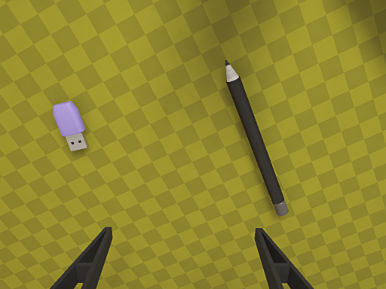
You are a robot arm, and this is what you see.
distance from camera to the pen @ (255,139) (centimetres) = 20.8
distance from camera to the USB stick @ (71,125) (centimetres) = 20.3
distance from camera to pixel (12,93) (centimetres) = 20.4
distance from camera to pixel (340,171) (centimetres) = 22.8
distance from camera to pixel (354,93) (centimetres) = 20.6
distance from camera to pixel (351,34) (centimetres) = 19.2
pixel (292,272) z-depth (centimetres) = 13.6
